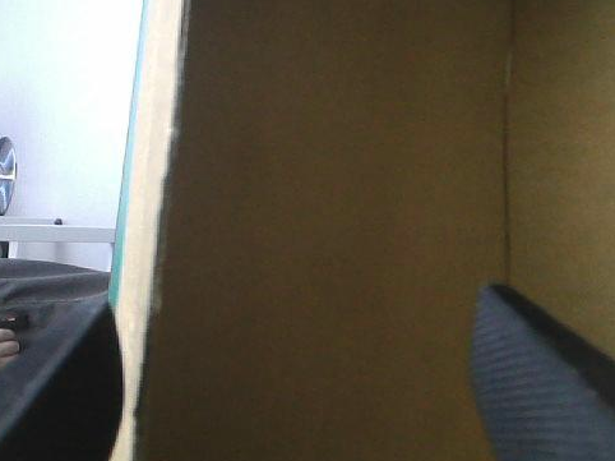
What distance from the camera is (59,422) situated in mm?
94

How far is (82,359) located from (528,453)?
70 millimetres

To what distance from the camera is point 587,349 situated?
0.095 m

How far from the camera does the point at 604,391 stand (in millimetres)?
83

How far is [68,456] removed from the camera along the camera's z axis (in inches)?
3.85

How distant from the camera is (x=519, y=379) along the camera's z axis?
10.1cm

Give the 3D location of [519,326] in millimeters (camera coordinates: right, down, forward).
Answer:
(33, 15, 101)

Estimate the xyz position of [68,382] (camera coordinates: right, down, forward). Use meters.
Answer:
(-0.036, 0.023, 0.097)

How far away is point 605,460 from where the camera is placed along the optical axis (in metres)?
0.077

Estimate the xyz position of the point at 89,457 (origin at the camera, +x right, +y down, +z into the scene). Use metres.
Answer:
(-0.035, 0.037, 0.106)

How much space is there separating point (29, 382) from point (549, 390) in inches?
2.80

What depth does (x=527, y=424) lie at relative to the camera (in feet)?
0.327

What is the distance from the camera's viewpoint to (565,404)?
3.42 inches

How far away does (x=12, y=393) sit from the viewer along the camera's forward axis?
0.279ft
